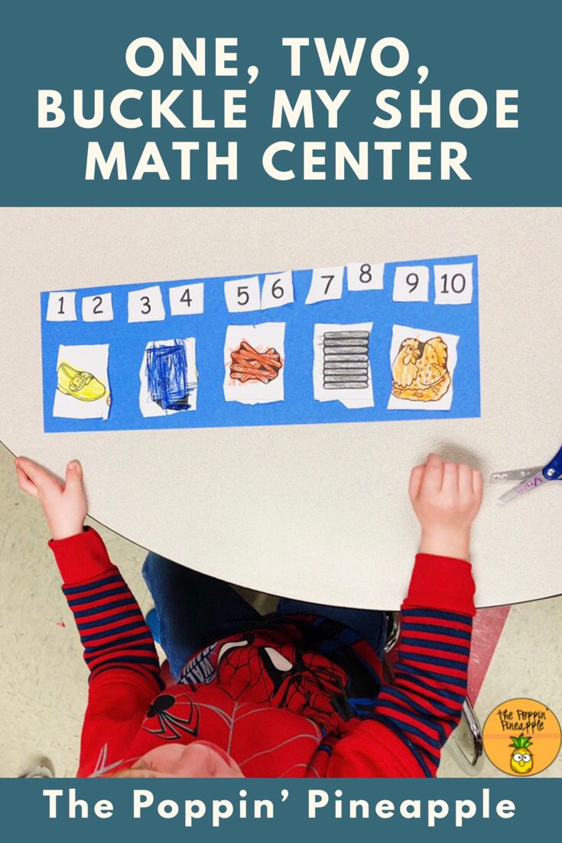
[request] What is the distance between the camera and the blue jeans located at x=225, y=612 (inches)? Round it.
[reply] ~51 in
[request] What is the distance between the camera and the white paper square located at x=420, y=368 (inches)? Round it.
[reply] ~44 in
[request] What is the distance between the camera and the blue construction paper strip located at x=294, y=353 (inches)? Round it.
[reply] ~44 in
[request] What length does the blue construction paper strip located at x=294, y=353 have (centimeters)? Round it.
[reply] ~45 cm
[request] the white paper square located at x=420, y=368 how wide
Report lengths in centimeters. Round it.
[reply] ~7 cm
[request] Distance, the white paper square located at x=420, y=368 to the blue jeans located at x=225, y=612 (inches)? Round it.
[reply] ~16 in
